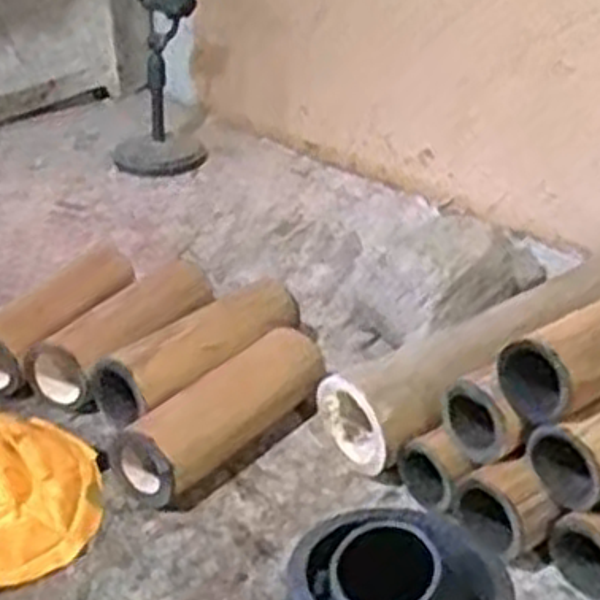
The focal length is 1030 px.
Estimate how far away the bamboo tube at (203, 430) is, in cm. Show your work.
Endpoints: (122, 484), (320, 348)
Real size ≈ 17.2 cm
Apparent size = sqrt((320 - 122)^2 + (484 - 348)^2) = 240 px
Depth = focal length * real size / apparent size = 1030 * 17.2 / 240 = 73.8 cm
